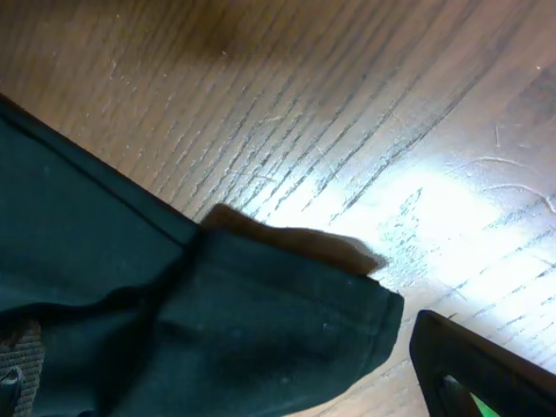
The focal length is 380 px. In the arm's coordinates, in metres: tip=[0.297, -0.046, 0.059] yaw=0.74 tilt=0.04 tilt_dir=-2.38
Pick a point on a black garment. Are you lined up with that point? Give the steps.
Black garment: at (231, 330)
Going straight down, the gripper lands at: (231, 216)
Offset right in the image ≈ 0.001 m
Offset up in the image ≈ -0.047 m
Image right, in the arm's axes = (cos(yaw), sin(yaw)) = (cos(0.74), sin(0.74)) = (0.738, 0.674)
Image up, in the arm's axes = (-sin(yaw), cos(yaw)) = (-0.674, 0.738)
Move = offset right × image right + offset up × image up = 0.001 × (0.738, 0.674) + (-0.047) × (-0.674, 0.738) = (0.032, -0.034) m
New position = tip + move = (0.297, -0.046) + (0.032, -0.034) = (0.329, -0.080) m
Distance to move = √(0.032² + (-0.034)²) = 0.047 m
Lined up (within 0.02 m)? 0.047 ≥ 0.02, so no
